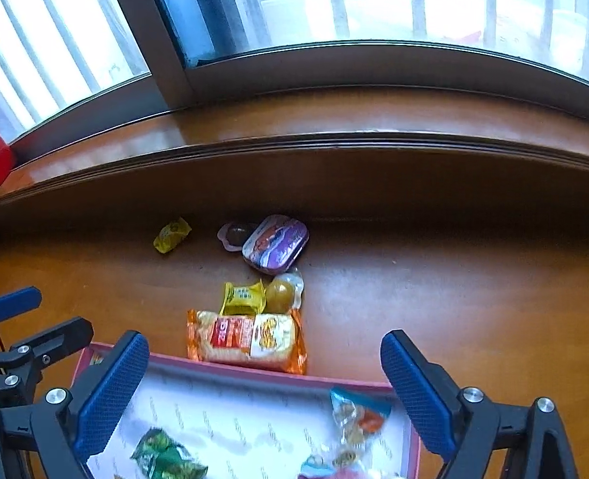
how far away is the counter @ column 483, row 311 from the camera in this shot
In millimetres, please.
219 mm
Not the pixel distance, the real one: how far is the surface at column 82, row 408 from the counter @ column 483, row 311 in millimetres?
276 mm
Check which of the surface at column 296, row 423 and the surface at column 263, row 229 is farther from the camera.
the surface at column 263, row 229
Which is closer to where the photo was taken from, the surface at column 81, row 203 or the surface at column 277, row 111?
the surface at column 277, row 111
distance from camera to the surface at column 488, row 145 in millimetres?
213 mm
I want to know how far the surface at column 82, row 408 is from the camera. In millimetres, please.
55 mm
